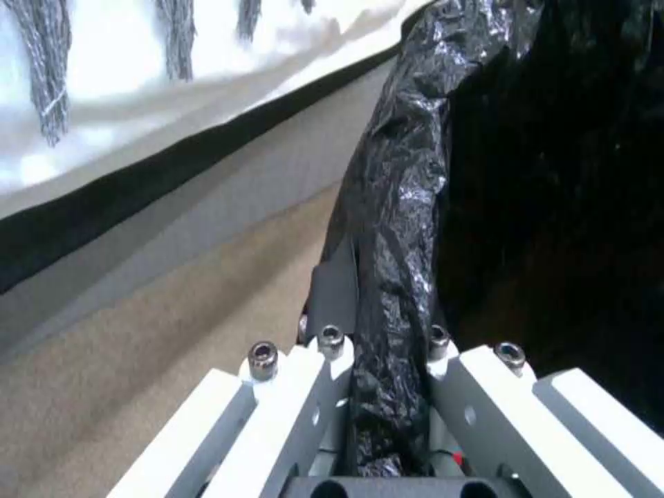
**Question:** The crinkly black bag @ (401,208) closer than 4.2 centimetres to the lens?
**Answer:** No.

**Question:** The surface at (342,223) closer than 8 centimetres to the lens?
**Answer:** No.

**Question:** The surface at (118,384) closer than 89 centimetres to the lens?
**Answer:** Yes.

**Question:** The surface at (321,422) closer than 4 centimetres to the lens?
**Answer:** No.

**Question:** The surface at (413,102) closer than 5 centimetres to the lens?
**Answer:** No.

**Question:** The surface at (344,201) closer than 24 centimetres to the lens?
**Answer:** Yes.

